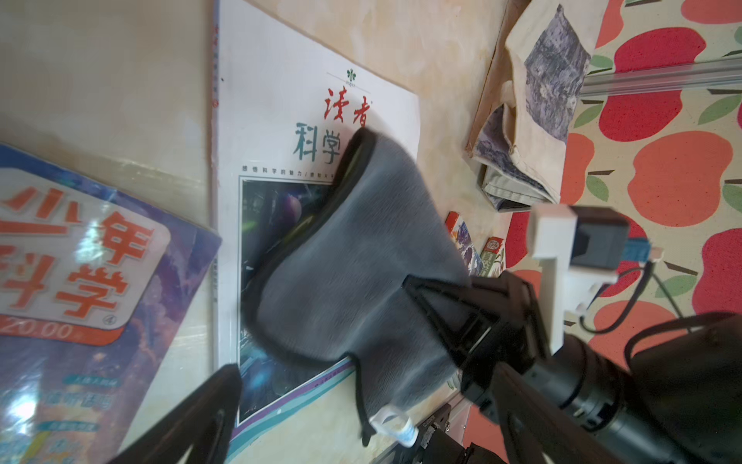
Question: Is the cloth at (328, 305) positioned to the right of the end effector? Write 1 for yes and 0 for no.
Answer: 0

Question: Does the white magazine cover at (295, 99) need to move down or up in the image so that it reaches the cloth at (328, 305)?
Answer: Down.

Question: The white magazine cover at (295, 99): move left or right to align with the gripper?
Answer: Right.

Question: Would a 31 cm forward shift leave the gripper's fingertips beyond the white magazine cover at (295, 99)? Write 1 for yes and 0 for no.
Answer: 1

